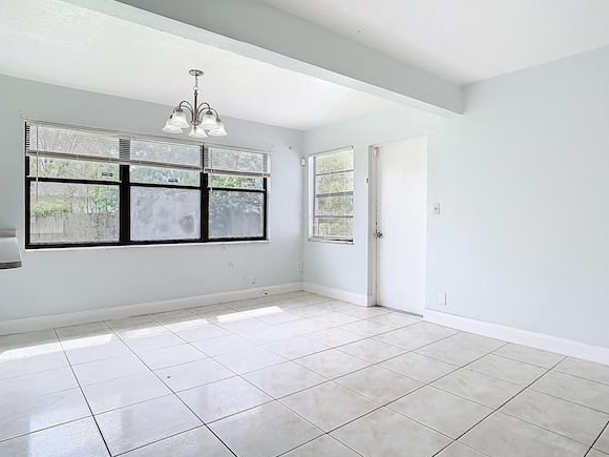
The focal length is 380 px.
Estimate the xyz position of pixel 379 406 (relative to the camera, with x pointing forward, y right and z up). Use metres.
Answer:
(2.40, 0.46, -1.09)

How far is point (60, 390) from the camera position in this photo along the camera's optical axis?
2.61m

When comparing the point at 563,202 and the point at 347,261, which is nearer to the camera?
the point at 563,202

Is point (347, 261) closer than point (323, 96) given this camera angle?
No

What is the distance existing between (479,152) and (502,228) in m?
0.79

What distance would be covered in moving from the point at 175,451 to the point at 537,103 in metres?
3.80

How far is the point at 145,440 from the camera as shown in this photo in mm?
2031

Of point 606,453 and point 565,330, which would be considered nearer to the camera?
point 606,453

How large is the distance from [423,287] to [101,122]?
4.08 metres

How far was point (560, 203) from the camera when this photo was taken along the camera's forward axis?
328 cm

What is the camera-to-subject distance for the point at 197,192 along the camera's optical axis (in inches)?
196

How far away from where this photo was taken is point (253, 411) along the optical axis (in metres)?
2.33

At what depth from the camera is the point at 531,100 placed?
11.3ft

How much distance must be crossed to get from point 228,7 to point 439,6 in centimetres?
133

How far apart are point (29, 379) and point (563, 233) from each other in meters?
4.32

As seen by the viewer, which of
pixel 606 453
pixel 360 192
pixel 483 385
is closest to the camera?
pixel 606 453

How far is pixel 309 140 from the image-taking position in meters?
5.90

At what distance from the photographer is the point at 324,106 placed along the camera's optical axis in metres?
4.61

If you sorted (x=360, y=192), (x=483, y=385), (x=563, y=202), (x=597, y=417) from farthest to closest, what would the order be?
1. (x=360, y=192)
2. (x=563, y=202)
3. (x=483, y=385)
4. (x=597, y=417)

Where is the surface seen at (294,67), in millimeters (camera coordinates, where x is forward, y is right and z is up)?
(2693, -70, 1137)

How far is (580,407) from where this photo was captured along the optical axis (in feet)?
7.88

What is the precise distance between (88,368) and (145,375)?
0.50 m

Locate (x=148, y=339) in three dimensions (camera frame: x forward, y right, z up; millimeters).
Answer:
(3657, -1470, -1047)
